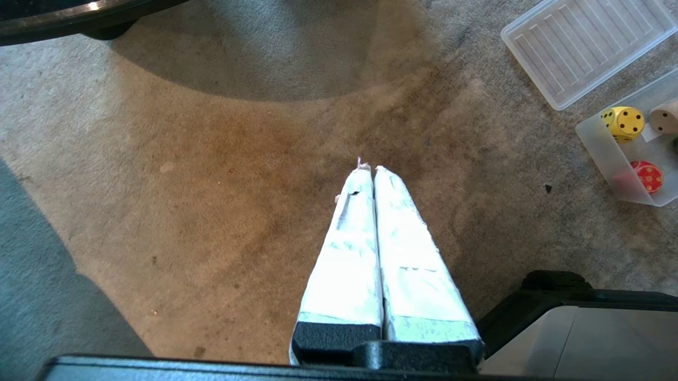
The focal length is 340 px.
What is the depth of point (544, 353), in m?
0.37
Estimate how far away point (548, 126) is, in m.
0.63
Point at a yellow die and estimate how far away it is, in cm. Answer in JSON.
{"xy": [622, 118], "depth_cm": 57.6}
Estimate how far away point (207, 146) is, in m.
0.64
